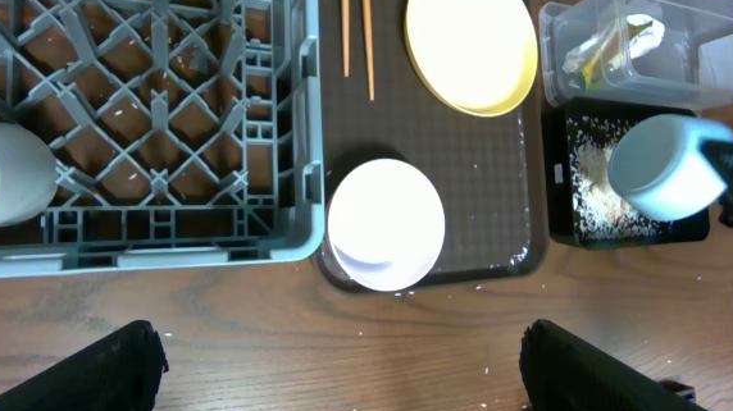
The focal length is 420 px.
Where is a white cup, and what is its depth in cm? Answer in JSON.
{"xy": [664, 178], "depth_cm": 40.4}
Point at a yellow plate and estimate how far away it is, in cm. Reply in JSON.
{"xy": [468, 23], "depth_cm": 48.6}
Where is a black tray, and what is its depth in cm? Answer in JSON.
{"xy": [477, 153], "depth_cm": 48.1}
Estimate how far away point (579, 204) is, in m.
0.498
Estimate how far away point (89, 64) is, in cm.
33.2
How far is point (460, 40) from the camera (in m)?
0.480
